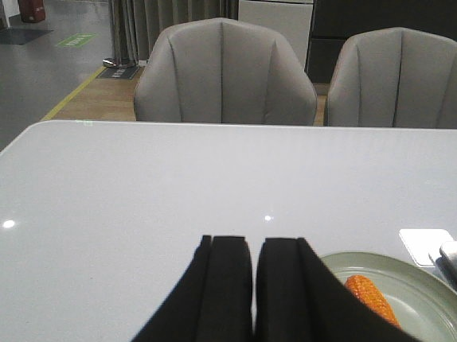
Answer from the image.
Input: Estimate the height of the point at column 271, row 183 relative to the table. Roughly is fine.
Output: 0 cm
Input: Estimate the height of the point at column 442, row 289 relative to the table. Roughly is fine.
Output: 3 cm
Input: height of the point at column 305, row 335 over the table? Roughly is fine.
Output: 28 cm
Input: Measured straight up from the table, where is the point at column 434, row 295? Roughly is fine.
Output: 2 cm
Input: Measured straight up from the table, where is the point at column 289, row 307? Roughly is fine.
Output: 28 cm
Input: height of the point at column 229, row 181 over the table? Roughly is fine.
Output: 0 cm
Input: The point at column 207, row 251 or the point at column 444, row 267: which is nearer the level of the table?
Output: the point at column 444, row 267
